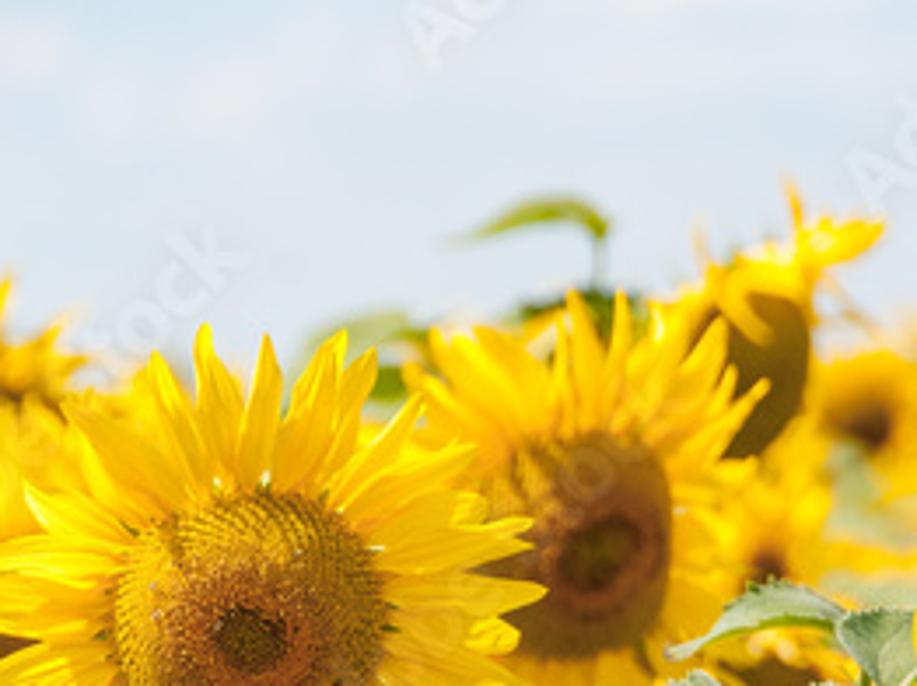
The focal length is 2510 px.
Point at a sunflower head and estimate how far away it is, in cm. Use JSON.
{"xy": [250, 621], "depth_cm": 93.0}
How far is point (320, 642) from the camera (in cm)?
93.2
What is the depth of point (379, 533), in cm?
91.7
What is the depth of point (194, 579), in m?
0.91
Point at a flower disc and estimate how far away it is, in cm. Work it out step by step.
Pixel: (250, 624)
Edges: (120, 649), (383, 600)
Apparent span = sqrt((383 - 120)**2 + (649 - 600)**2) = 268 px
Physical span ~ 9.8 cm
Distance = focal length * physical span / apparent span = 2510 * 9.8 / 268 = 91.8 cm
